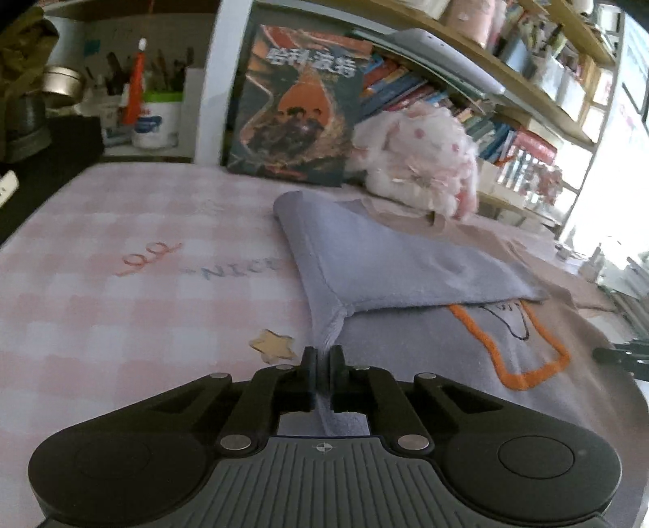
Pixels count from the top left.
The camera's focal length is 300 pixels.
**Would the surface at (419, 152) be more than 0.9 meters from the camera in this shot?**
No

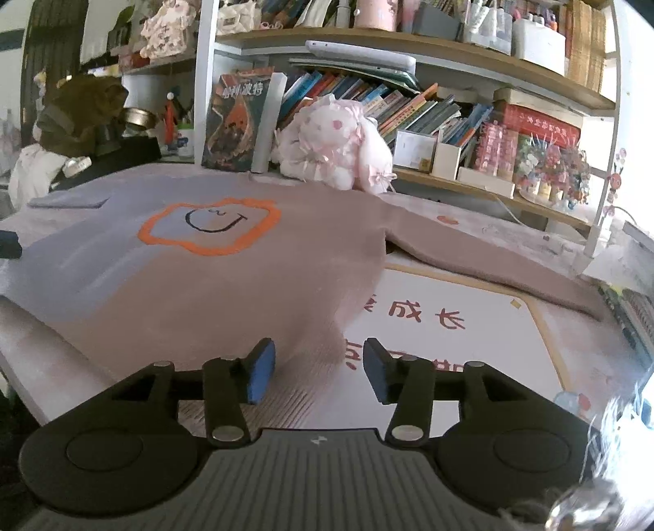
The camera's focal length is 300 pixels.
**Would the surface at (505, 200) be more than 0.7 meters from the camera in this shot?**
No

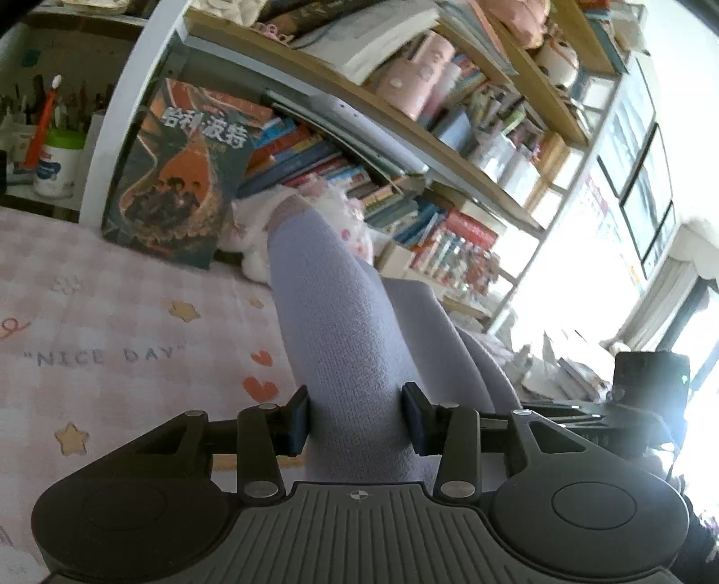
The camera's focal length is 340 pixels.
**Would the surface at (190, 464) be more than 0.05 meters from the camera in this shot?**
Yes

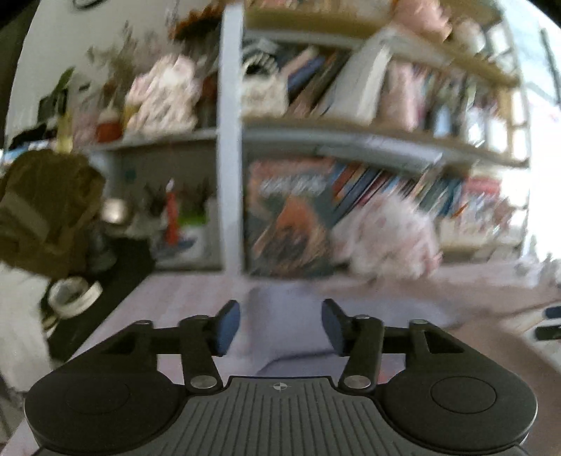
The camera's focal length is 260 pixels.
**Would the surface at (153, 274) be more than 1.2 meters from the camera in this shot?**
No

